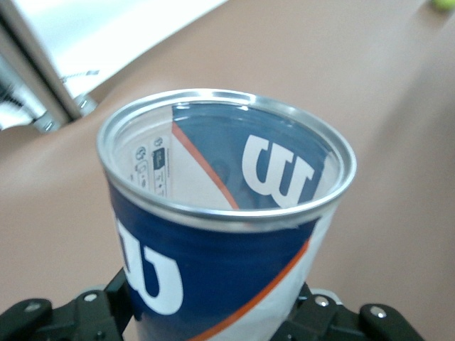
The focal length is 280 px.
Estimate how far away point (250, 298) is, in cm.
9.9
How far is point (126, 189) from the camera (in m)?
0.086
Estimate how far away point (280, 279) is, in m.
0.100
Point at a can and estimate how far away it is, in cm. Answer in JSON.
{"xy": [228, 181], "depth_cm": 17.4}
